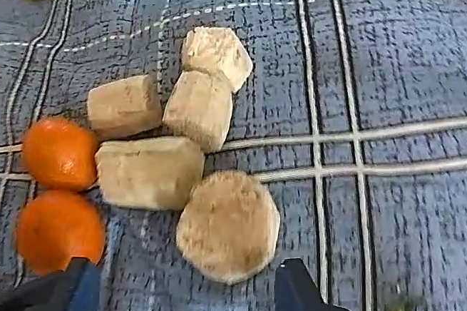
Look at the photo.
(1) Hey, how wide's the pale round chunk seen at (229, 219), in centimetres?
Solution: Around 3.2 cm across.
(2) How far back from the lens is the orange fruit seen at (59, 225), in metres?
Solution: I'd estimate 0.159 m.
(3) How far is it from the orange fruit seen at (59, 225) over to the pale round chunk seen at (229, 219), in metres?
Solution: They're about 0.065 m apart.
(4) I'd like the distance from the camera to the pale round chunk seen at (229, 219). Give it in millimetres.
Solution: It's about 137 mm away.
